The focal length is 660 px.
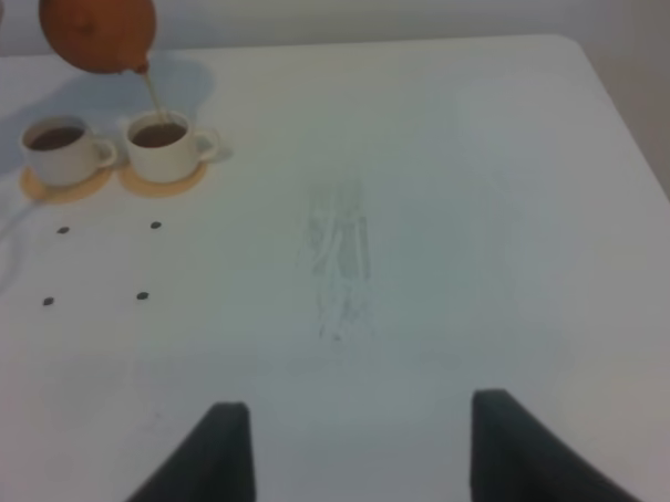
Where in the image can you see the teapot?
[96, 24]

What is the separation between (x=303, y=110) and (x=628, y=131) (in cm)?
25.2

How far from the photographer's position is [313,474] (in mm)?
312

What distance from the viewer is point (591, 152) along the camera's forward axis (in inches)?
19.21

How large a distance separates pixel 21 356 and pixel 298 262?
16.5 cm

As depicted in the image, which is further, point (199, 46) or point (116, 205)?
point (199, 46)

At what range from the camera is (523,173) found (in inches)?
18.56

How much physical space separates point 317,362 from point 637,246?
0.21 meters

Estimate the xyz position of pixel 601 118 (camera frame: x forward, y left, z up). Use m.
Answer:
(0.517, -0.203, 0.101)

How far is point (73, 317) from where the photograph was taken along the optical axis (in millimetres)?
387

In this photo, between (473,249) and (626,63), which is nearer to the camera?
(473,249)

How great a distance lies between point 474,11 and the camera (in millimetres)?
656

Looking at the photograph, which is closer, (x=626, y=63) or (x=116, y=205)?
(x=116, y=205)

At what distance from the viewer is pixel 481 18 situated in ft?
2.17

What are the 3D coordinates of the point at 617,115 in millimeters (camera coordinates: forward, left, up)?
(522, -217, 104)

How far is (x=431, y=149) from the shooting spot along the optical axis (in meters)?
0.49

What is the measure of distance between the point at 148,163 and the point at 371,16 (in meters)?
0.30

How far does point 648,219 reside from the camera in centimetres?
43.5
